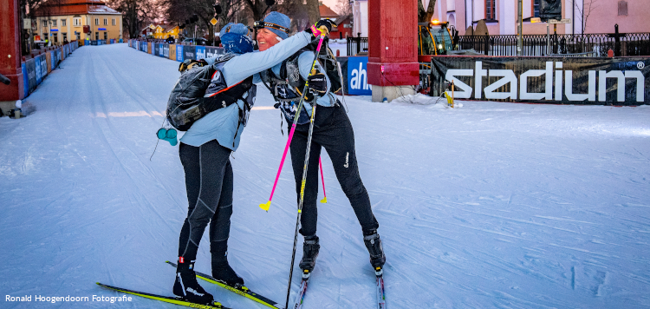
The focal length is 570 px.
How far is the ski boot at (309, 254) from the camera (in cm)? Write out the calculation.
Edge pixels: (313, 235), (306, 273)
Actual size ≈ 27.0 cm
Size in pixels = sqrt((313 - 306)^2 + (273 - 235)^2) = 39 px
Distance from the camera = focal length * actual size / size in pixels = 570 * 27.0 / 39 = 394.6 cm
